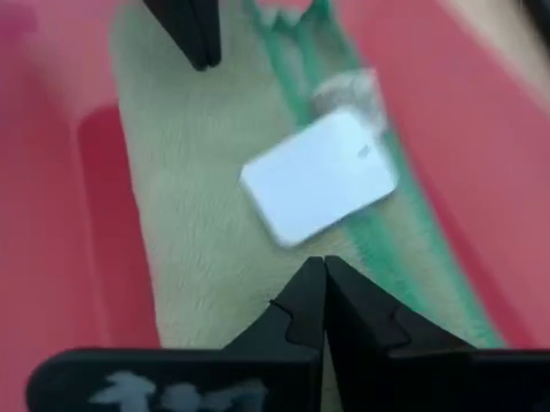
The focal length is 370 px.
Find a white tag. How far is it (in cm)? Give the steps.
Pixel: (317, 175)
Edge pixels: (257, 210), (378, 142)
Apparent span = sqrt((378 - 257)^2 + (210 - 142)^2) = 139 px
Real span ≈ 4.9 cm
Distance = focal length * real span / apparent span = 370 * 4.9 / 139 = 13.0 cm
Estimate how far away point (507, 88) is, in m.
0.241
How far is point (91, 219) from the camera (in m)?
0.176
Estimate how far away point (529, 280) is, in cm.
17.2
